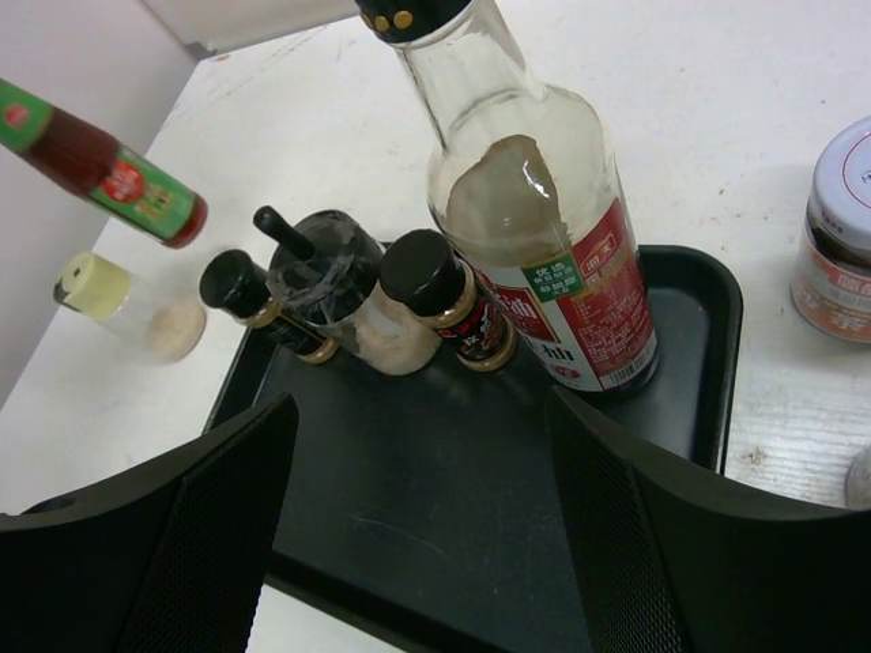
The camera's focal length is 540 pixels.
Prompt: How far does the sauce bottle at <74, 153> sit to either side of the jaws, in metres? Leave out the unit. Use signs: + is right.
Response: -0.242

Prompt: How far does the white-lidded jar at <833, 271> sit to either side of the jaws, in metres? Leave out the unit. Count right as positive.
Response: 0.171

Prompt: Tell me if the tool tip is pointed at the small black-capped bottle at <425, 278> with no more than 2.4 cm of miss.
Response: no

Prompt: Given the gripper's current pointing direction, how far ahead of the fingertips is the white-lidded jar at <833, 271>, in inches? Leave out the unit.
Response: 3.1

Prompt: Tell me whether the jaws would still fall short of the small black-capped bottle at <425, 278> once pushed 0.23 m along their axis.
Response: no

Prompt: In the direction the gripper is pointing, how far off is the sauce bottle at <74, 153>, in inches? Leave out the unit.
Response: 9.7

